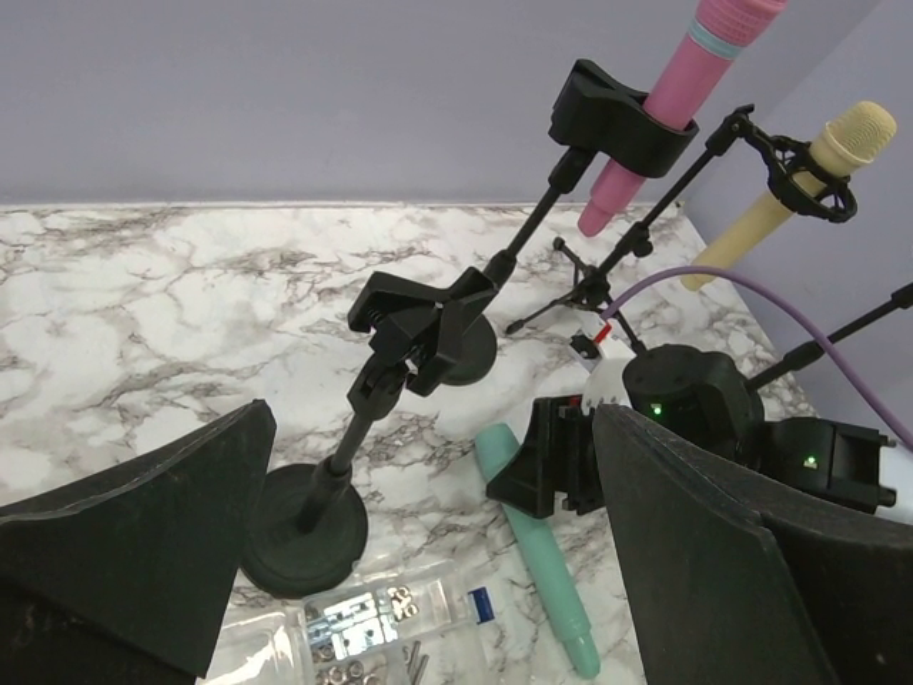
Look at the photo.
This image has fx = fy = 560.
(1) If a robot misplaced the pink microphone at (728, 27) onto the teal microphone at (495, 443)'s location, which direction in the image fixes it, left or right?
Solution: Right
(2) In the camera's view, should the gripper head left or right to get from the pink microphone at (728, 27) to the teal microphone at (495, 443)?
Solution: Left
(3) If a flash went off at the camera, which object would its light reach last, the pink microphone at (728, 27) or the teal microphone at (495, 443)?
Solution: The teal microphone
